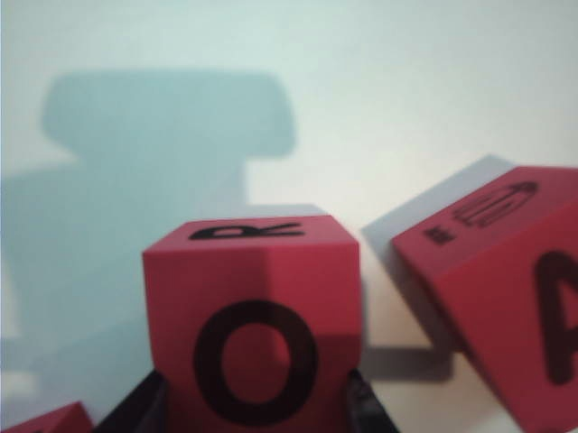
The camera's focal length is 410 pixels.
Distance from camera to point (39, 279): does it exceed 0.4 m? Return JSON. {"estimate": false}
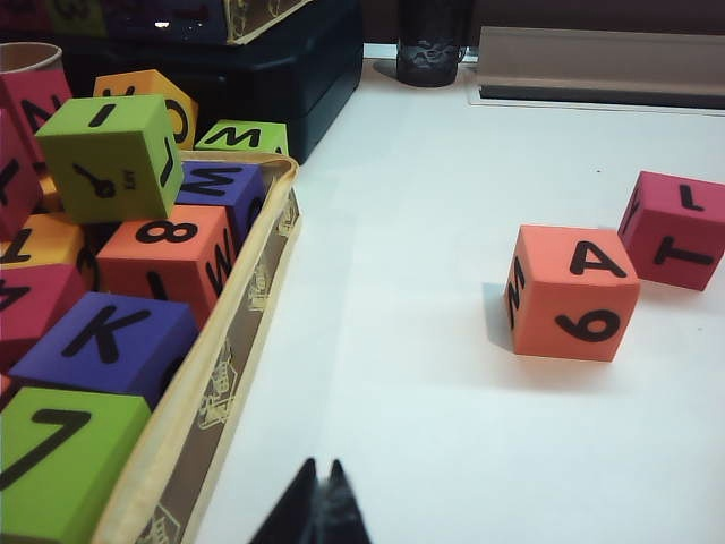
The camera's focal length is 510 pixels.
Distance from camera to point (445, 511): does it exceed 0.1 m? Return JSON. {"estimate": true}
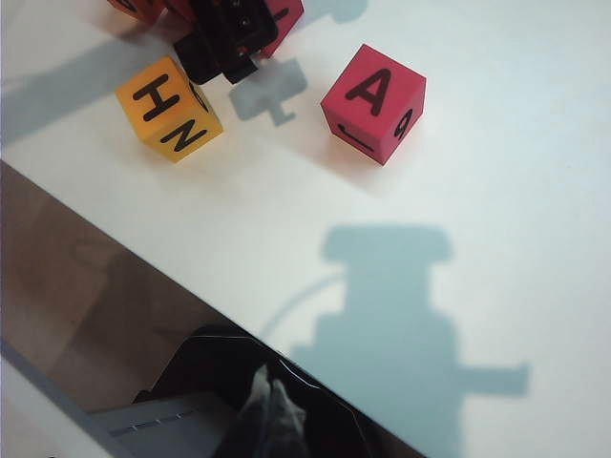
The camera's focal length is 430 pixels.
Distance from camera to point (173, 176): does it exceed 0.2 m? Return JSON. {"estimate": true}
